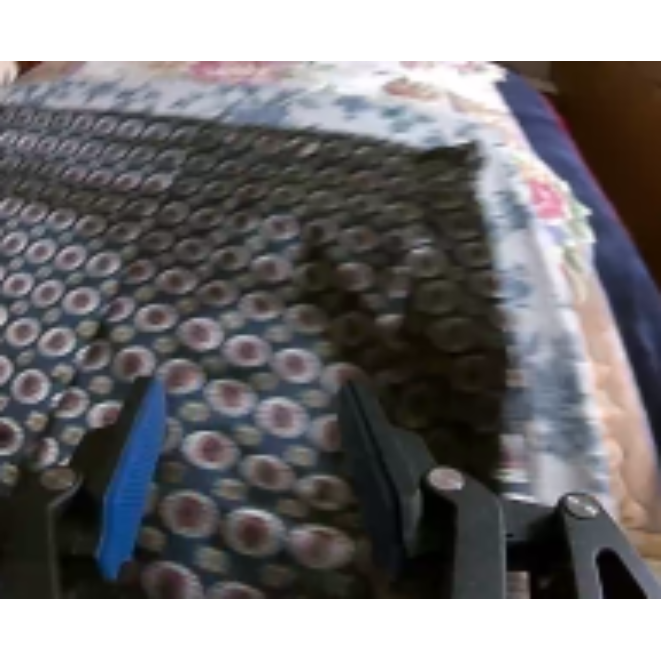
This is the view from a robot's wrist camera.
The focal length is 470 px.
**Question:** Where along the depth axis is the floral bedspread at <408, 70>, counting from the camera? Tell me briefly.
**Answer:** The camera sees the floral bedspread at <408, 70> at a depth of 1.285 m.

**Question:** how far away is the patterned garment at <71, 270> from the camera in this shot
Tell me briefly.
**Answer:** The camera is separated from the patterned garment at <71, 270> by 0.238 m.

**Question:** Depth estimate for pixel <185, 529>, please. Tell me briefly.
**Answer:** The estimated depth of pixel <185, 529> from the camera is 0.168 m.

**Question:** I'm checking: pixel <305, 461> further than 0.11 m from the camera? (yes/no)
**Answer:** Yes

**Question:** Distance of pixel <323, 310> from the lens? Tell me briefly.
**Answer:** The z-distance from the camera to pixel <323, 310> is 0.239 m.

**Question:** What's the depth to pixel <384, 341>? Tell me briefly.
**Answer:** The estimated depth of pixel <384, 341> from the camera is 0.227 m.

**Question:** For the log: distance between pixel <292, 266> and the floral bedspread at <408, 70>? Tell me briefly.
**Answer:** The real-world distance between pixel <292, 266> and the floral bedspread at <408, 70> is approximately 1.285 m.

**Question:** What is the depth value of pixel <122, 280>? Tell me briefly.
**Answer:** In this image, the depth of pixel <122, 280> is roughly 0.239 m.

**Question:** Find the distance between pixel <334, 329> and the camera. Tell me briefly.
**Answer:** The distance from the camera to pixel <334, 329> is 0.233 m.

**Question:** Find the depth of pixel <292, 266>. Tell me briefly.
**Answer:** In camera coordinates, pixel <292, 266> has a depth of 0.256 m.

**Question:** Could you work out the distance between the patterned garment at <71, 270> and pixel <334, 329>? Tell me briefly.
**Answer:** Straight-line distance, the patterned garment at <71, 270> to pixel <334, 329>: 0.146 m.

